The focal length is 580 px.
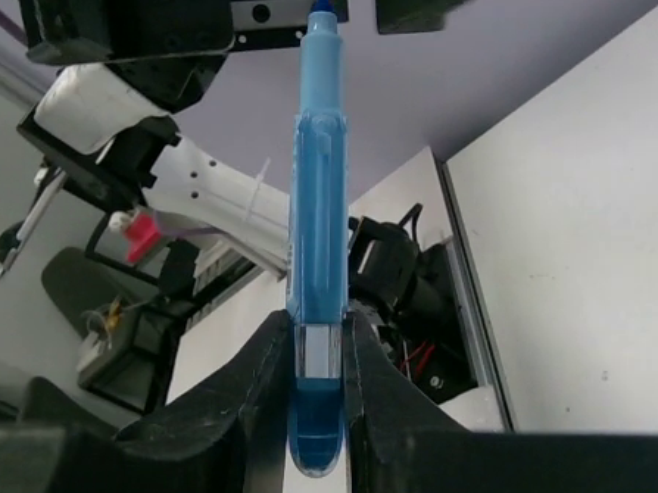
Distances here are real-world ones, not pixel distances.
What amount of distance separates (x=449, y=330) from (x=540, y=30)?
395 mm

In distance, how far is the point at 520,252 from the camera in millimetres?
593

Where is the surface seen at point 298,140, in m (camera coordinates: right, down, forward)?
(-0.007, -0.024, 0.131)

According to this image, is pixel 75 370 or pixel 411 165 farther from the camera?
pixel 75 370

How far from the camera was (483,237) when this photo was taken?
646mm

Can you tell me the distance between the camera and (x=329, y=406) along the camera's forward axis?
12.6cm

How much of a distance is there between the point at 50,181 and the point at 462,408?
0.703 m

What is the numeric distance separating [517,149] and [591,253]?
0.202 m

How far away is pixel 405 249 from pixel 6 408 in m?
2.666

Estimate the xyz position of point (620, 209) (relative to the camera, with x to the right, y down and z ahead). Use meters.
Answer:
(0.271, -0.034, 0.528)

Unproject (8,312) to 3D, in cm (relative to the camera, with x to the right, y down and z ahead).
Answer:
(-143.1, 29.6, 258.7)

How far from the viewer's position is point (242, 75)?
751 mm

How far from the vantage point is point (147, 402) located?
2781 millimetres

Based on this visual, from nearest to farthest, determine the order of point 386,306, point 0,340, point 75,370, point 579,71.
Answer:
1. point 386,306
2. point 579,71
3. point 0,340
4. point 75,370

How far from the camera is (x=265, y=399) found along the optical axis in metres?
0.091

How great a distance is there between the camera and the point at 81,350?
9.027ft

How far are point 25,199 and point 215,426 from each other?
294.6cm

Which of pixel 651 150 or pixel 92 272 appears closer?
pixel 651 150

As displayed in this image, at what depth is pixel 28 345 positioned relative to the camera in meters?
2.610

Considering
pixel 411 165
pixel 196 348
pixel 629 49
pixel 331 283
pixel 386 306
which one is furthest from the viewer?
pixel 196 348

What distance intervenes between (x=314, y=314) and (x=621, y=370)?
40.2cm

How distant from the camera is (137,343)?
271.3 centimetres

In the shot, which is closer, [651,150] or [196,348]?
[651,150]
